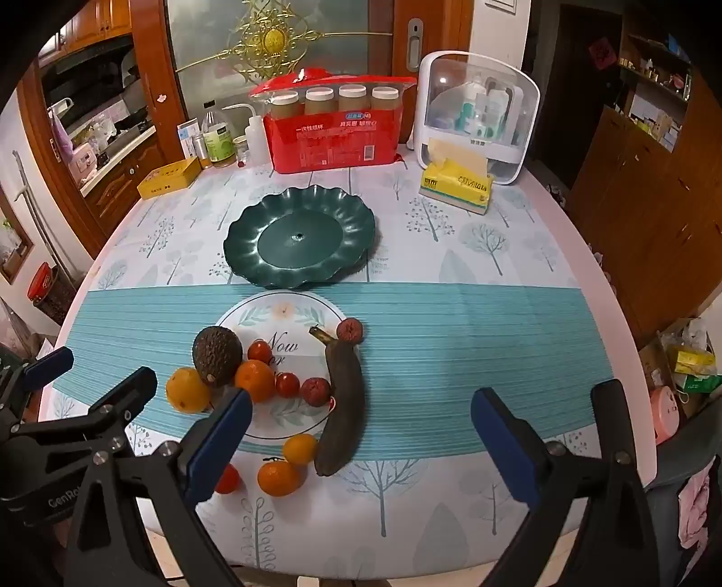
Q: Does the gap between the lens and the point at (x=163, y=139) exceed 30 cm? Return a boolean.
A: True
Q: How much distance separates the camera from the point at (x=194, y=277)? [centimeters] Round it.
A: The point at (x=194, y=277) sits about 39 cm away.
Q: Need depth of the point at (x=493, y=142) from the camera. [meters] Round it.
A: The camera is 0.45 m from the point at (x=493, y=142).
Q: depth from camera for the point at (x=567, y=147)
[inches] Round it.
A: Approximately 68 in.
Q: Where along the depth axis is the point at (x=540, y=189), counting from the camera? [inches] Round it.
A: It's roughly 22 in from the lens.
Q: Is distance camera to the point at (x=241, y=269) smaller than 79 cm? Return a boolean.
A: True
